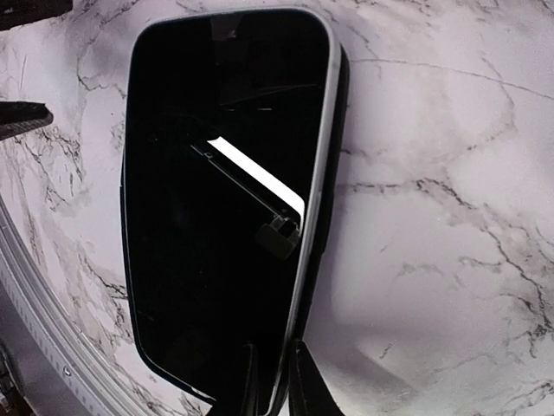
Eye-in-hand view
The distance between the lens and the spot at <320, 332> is 99 millimeters.
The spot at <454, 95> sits 71 millimeters from the camera.
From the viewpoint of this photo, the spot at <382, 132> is 81 millimeters away.
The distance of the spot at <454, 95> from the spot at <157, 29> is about 105 millimeters.
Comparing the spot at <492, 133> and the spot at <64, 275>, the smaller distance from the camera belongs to the spot at <492, 133>.
